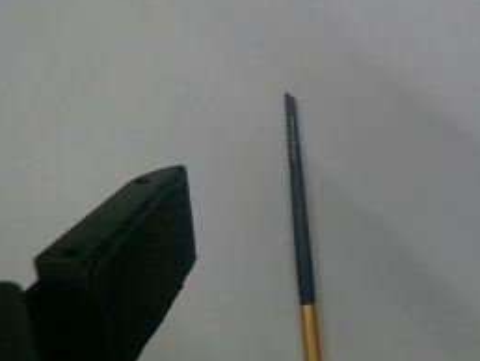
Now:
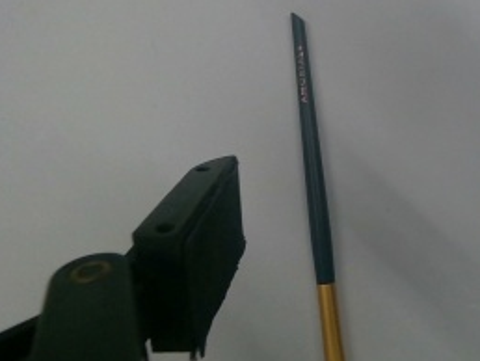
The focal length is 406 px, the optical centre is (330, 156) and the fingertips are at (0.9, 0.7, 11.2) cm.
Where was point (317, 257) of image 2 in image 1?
[300, 277]
